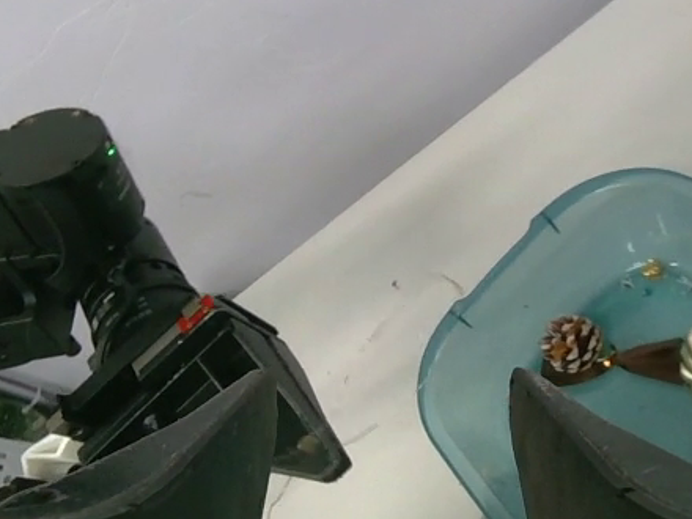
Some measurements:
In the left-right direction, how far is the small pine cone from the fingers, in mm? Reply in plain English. My estimate is 130 mm right.
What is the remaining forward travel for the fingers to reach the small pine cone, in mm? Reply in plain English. The small pine cone is 183 mm ahead.
